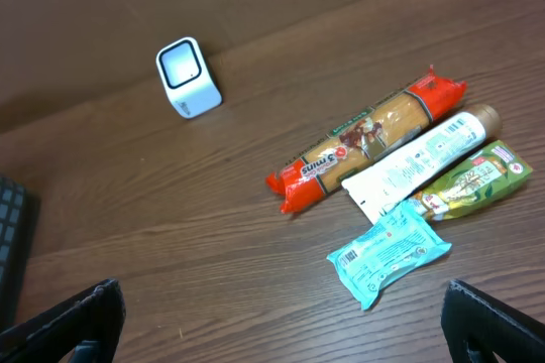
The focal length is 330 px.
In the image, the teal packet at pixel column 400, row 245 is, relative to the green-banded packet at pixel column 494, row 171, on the left.
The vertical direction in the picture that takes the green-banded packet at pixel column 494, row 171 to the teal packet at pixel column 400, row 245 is down.
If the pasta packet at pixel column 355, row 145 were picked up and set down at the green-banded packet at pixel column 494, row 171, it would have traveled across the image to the right.
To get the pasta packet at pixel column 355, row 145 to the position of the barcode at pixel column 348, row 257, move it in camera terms 22mm to the left, 147mm down and 57mm back.
